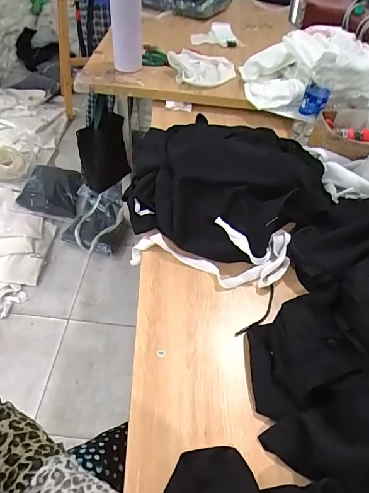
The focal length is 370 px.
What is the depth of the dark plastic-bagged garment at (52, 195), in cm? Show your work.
Edge pixels: (16, 199), (76, 210)
Physical span ≈ 29.6 cm
Apparent span = √((76 − 16)² + (210 − 199)²) = 61 px
Distance from the camera = focal length × physical span ÷ apparent span = 370 × 29.6 ÷ 61 = 179.5 cm
